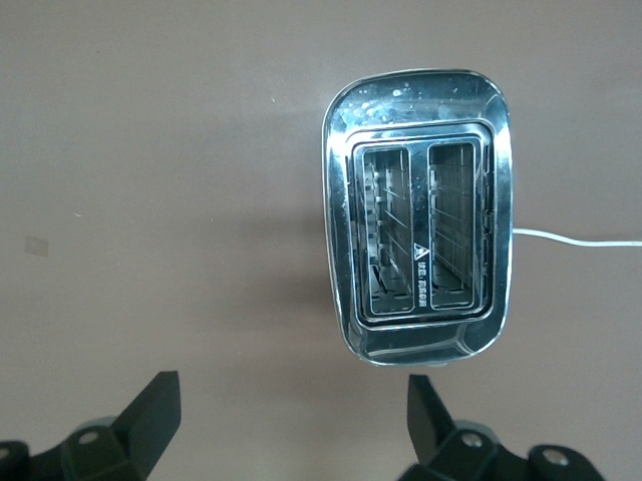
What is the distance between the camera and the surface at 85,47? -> Around 0.458 meters.
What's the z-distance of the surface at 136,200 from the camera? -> Estimated at 0.496 meters.
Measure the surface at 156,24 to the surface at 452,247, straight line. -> Roughly 0.422 meters.
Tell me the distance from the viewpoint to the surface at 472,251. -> About 0.333 meters from the camera.
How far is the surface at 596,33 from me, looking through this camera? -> Depth: 0.457 meters.
